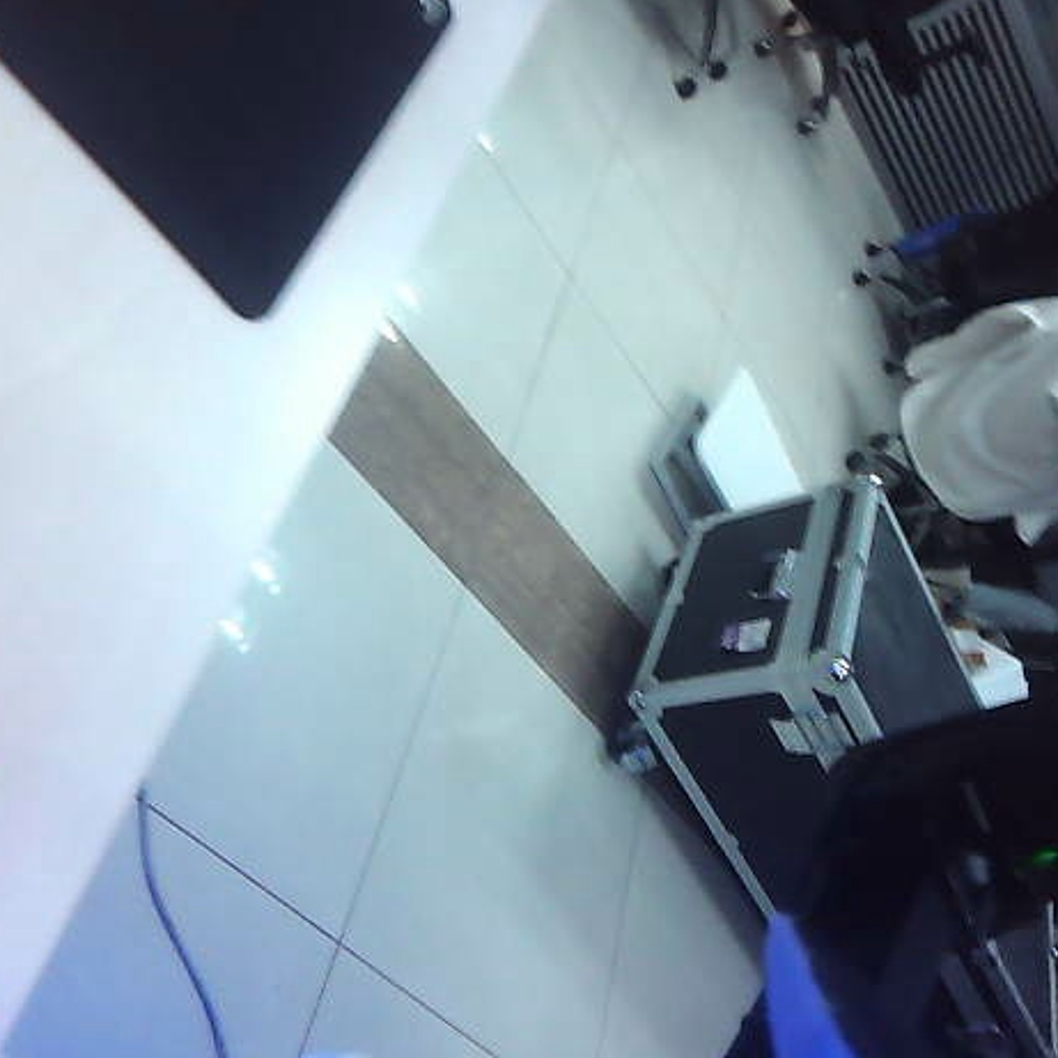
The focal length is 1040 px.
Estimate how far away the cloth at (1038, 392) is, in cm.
351.9
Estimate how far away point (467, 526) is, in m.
1.922
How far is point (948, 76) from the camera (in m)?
4.588
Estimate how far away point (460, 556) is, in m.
1.886
